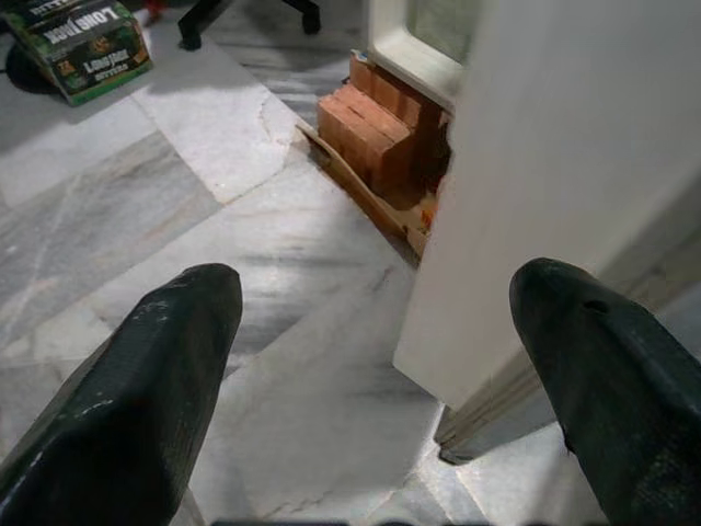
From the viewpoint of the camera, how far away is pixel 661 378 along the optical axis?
0.059 meters

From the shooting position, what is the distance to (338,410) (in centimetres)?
74.0

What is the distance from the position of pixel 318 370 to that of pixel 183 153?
0.605 metres

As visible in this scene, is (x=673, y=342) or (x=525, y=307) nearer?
(x=673, y=342)

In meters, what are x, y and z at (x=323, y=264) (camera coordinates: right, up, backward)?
(-0.058, -0.003, -0.876)

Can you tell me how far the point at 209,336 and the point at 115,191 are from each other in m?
1.040

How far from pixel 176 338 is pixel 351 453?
702 millimetres

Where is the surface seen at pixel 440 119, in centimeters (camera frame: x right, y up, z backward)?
(17.7, 28.9, -89.5)

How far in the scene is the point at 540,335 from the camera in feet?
0.296

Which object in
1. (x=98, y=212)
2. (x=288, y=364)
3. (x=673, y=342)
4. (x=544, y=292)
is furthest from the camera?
(x=98, y=212)

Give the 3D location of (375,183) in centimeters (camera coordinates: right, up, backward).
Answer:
(4.6, 16.5, -92.2)

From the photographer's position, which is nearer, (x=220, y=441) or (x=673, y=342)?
(x=673, y=342)

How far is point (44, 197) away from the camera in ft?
3.194

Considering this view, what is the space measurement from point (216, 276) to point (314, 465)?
2.246 feet

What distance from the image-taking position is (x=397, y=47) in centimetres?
82.7

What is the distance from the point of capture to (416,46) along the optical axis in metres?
0.827

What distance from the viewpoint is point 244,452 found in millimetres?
712

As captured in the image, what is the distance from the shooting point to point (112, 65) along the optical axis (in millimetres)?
1099

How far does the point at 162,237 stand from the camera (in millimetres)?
914

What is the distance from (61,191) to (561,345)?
3.753 feet

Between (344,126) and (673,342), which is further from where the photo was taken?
(344,126)

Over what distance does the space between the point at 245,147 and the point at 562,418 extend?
1.035 metres

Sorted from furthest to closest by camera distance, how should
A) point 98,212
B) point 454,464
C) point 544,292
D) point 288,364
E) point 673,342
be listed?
point 98,212
point 288,364
point 454,464
point 544,292
point 673,342
